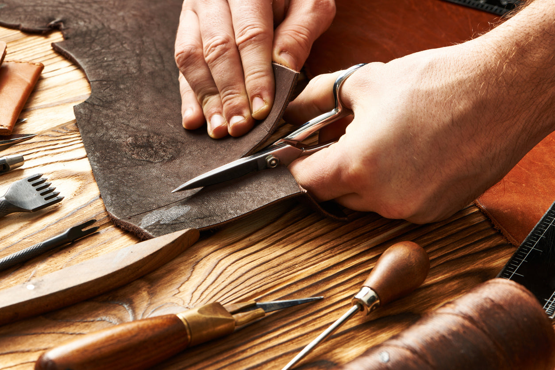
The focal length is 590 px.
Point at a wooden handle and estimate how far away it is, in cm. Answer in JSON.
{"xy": [398, 271], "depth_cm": 37.0}
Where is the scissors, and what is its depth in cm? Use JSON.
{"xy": [279, 146], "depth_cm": 45.2}
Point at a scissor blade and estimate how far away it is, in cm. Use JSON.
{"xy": [246, 166], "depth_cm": 44.2}
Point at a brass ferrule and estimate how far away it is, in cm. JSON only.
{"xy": [207, 323], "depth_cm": 35.3}
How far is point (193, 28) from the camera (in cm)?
55.6
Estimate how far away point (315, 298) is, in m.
0.39
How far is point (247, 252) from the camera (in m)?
0.42
